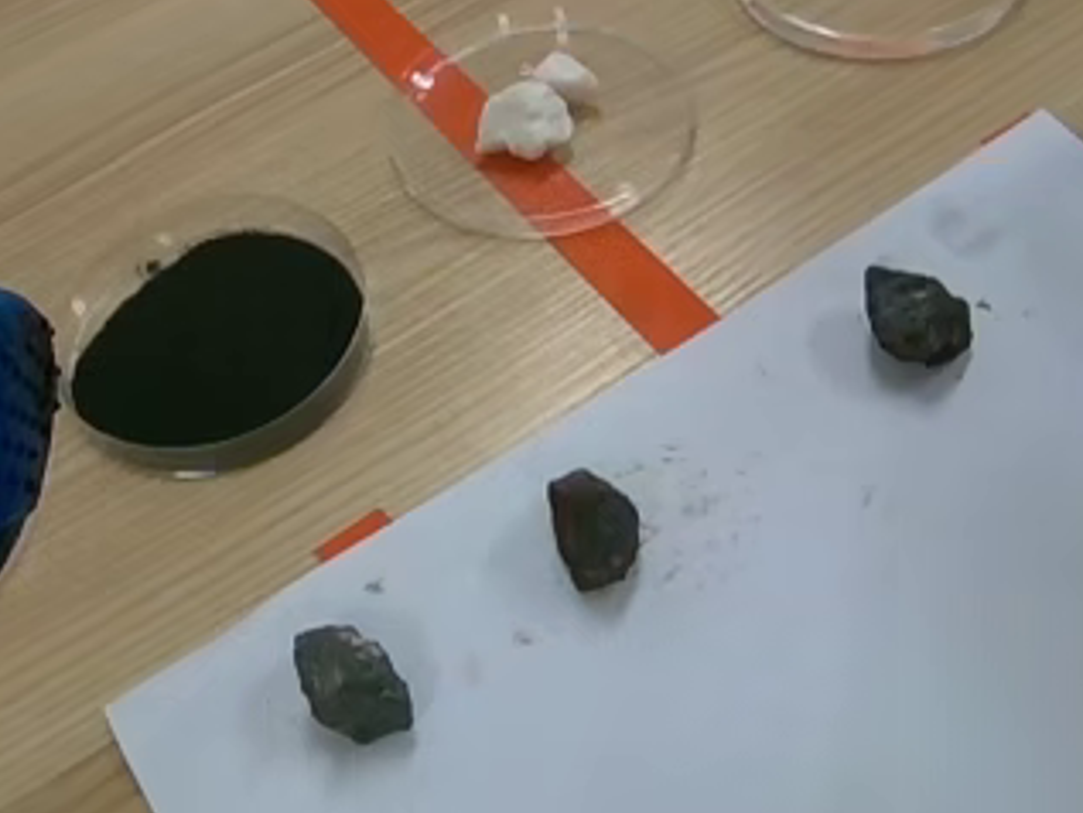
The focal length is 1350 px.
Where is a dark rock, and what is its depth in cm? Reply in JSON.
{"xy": [596, 524], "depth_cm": 29.8}
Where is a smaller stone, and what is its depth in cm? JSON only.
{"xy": [353, 688], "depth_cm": 28.3}
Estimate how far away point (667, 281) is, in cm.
36.1
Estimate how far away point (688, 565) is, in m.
0.31
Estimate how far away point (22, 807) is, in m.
0.30
